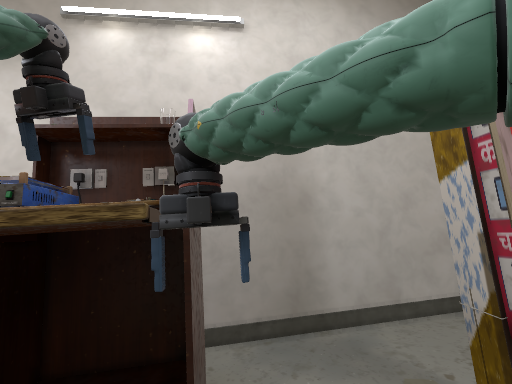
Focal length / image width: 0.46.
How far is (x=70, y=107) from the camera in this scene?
45.3 centimetres

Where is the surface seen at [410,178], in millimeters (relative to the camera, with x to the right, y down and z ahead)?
(1153, -101, 1829)

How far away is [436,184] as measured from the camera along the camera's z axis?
1.85 m

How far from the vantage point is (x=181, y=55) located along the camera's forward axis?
172.4 centimetres

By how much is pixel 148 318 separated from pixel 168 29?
1.84 m

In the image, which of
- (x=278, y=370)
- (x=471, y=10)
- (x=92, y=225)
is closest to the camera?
(x=471, y=10)

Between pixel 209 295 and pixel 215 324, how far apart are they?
0.564 ft

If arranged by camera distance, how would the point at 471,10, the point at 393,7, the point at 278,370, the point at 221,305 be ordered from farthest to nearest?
1. the point at 393,7
2. the point at 221,305
3. the point at 278,370
4. the point at 471,10

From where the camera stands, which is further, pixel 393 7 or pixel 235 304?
pixel 393 7

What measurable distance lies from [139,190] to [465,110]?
1138 mm

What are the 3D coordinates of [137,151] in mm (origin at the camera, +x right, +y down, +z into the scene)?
(-538, -184, 1113)

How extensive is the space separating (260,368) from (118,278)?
2.589 ft

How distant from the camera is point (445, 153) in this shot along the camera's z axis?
38.02 inches

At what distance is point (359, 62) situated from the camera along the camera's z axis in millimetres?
174

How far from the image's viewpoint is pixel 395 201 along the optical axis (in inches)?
70.10

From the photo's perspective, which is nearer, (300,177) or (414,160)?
(300,177)

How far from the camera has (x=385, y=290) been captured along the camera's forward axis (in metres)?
1.66

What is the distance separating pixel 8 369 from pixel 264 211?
127.9 centimetres

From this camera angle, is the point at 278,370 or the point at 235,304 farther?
the point at 235,304

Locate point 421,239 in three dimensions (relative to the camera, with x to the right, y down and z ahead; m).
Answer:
(1.190, 0.342, 1.762)

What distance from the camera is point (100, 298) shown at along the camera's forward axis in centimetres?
99.8

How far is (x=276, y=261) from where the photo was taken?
1.59m

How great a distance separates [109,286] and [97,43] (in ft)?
5.25
